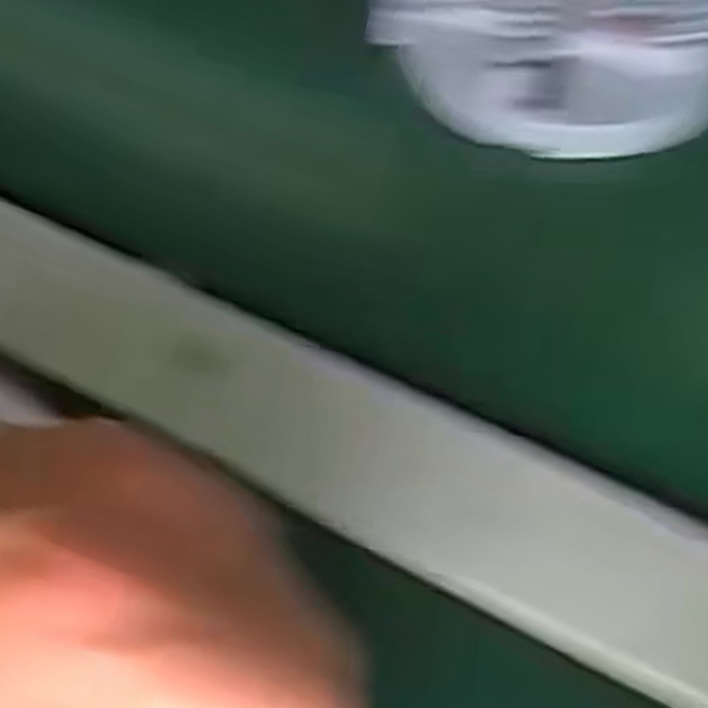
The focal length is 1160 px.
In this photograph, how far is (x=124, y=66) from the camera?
42.68 inches

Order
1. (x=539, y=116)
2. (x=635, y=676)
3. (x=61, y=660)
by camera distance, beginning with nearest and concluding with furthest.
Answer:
(x=61, y=660) < (x=635, y=676) < (x=539, y=116)

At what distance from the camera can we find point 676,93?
1.120ft

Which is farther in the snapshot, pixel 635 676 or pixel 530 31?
pixel 530 31

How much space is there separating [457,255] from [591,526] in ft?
2.433

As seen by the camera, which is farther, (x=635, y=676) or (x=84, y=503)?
(x=635, y=676)

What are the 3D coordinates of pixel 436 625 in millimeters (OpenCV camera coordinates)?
(19, 63, 280)

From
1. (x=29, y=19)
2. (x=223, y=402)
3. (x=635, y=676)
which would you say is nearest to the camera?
(x=635, y=676)

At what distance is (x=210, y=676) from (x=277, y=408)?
0.353 ft

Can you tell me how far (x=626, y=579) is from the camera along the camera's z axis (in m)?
0.278

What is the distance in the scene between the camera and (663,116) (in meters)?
0.340

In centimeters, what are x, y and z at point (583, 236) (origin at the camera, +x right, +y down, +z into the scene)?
(19.0, -9.8, 97.3)

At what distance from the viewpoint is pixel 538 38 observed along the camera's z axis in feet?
1.132

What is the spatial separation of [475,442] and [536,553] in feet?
0.102

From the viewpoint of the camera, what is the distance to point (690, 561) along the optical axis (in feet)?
0.911

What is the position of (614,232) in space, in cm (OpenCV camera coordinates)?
(21.2, -10.0, 96.2)

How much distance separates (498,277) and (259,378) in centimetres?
74.0

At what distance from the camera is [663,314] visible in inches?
40.46

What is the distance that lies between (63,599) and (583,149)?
21.3 cm

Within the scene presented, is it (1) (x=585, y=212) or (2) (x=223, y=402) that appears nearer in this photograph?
(2) (x=223, y=402)

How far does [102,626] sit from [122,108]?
0.967m

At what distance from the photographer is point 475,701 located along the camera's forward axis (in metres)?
0.275

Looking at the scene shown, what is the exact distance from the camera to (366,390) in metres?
0.303
